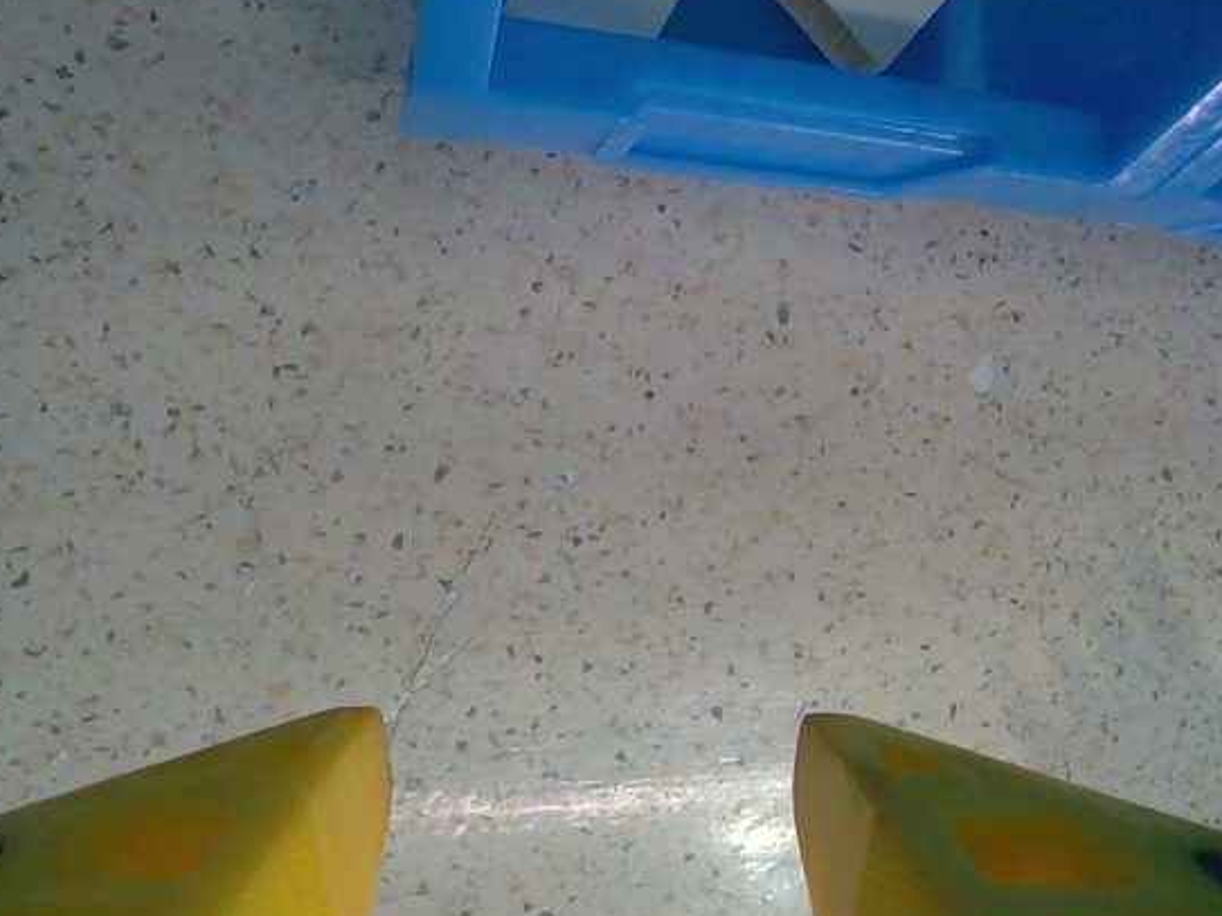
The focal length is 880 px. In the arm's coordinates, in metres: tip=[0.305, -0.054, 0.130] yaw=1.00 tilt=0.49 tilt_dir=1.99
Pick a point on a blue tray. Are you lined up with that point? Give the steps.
Blue tray: pixel (1106, 77)
Going straight down, the gripper lands at: (450, 550)
Offset right in the image ~ 0.128 m
Offset up in the image ~ 0.102 m
Image right, in the arm's axes = (cos(yaw), sin(yaw)) = (cos(1.00), sin(1.00)) = (0.540, 0.841)
Image up, in the arm's axes = (-sin(yaw), cos(yaw)) = (-0.841, 0.540)
Move = offset right * image right + offset up * image up = 0.128 * (0.540, 0.841) + 0.102 * (-0.841, 0.540) = (-0.017, 0.163) m
Goal = tip + move = (0.305, -0.054) + (-0.017, 0.163) = (0.288, 0.109) m
Length of the move = sqrt((-0.017)**2 + 0.163**2) = 0.164 m
Lined up (within 0.02 m)? 0.164 >= 0.02, so no
